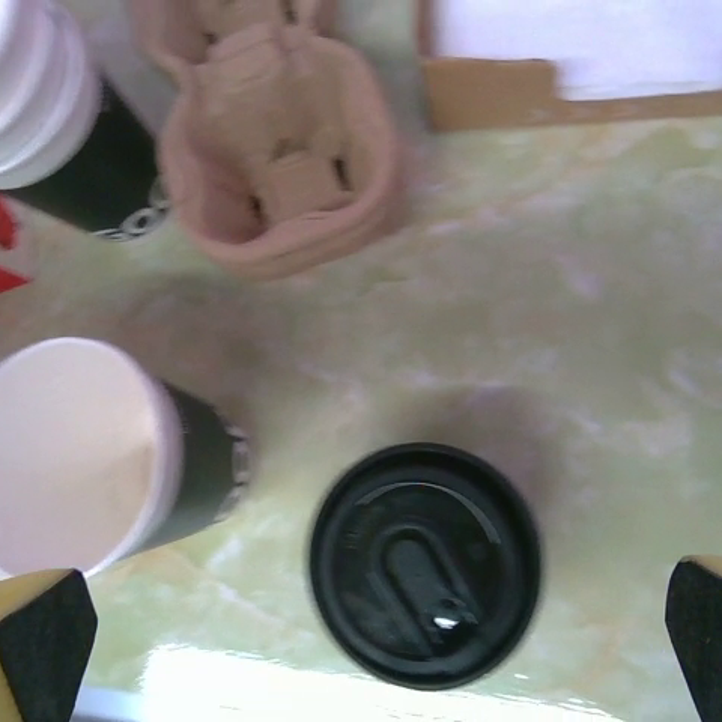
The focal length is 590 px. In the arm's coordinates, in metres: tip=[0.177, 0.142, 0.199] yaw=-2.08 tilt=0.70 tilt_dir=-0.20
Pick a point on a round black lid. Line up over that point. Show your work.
Round black lid: at (426, 555)
Going straight down, the gripper lands at: (464, 536)
Offset right in the image ~ -0.014 m
Offset up in the image ~ -0.006 m
Image right, in the arm's axes = (cos(yaw), sin(yaw)) = (cos(-2.08), sin(-2.08)) = (-0.487, -0.873)
Image up, in the arm's axes = (-sin(yaw), cos(yaw)) = (0.873, -0.487)
Move = offset right * image right + offset up * image up = -0.014 * (-0.487, -0.873) + (-0.006) * (0.873, -0.487) = (0.002, 0.015) m
Goal = tip + move = (0.177, 0.142) + (0.002, 0.015) = (0.179, 0.157) m
Distance to move = sqrt(0.002**2 + 0.015**2) = 0.015 m
Lined up before the move (within 0.02 m)? 0.015 < 0.02, so yes
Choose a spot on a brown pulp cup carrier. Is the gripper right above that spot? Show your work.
Brown pulp cup carrier: at (282, 157)
Going straight down, the gripper lands at: (464, 536)
Offset right in the image ~ -0.089 m
Offset up in the image ~ 0.191 m
Image right, in the arm's axes = (cos(yaw), sin(yaw)) = (cos(-2.08), sin(-2.08)) = (-0.487, -0.873)
Image up, in the arm's axes = (-sin(yaw), cos(yaw)) = (0.873, -0.487)
Move = offset right * image right + offset up * image up = -0.089 * (-0.487, -0.873) + 0.191 * (0.873, -0.487) = (0.210, -0.015) m
Goal = tip + move = (0.177, 0.142) + (0.210, -0.015) = (0.387, 0.127) m
Distance to move = sqrt(0.210**2 + (-0.015)**2) = 0.211 m
Lined up (within 0.02 m)? 0.211 >= 0.02, so no
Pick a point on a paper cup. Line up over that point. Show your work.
Paper cup: at (87, 465)
Going straight down, the gripper lands at: (464, 536)
Offset right in the image ~ -0.126 m
Offset up in the image ~ 0.027 m
Image right, in the arm's axes = (cos(yaw), sin(yaw)) = (cos(-2.08), sin(-2.08)) = (-0.487, -0.873)
Image up, in the arm's axes = (-sin(yaw), cos(yaw)) = (0.873, -0.487)
Move = offset right * image right + offset up * image up = -0.126 * (-0.487, -0.873) + 0.027 * (0.873, -0.487) = (0.085, 0.097) m
Goal = tip + move = (0.177, 0.142) + (0.085, 0.097) = (0.262, 0.239) m
Distance to move = sqrt(0.085**2 + 0.097**2) = 0.129 m
Lined up before the move (within 0.02 m)? 0.129 >= 0.02, so no
